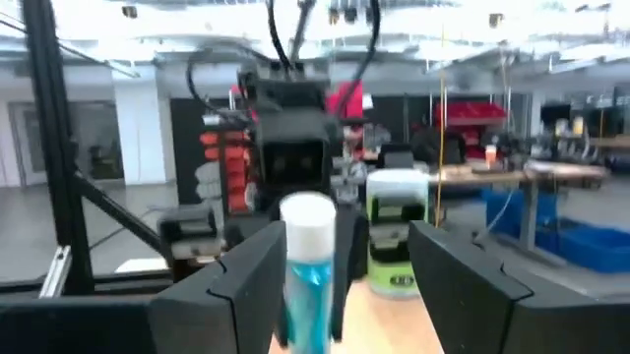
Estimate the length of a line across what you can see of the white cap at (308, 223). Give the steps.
True size ~ 3.1 cm
Edges: (308, 192), (308, 262)
Size in pixels = 262 - 192 = 70 px
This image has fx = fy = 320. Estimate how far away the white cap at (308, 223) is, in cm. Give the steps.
Distance = focal length * true size / size in pixels = 320 * 3.1 / 70 = 14.2 cm
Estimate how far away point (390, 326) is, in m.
0.472
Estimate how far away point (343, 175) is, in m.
2.173
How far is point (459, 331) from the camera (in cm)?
7.5
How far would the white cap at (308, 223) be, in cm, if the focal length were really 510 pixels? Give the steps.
Distance = focal length * true size / size in pixels = 510 * 3.1 / 70 = 22.6 cm
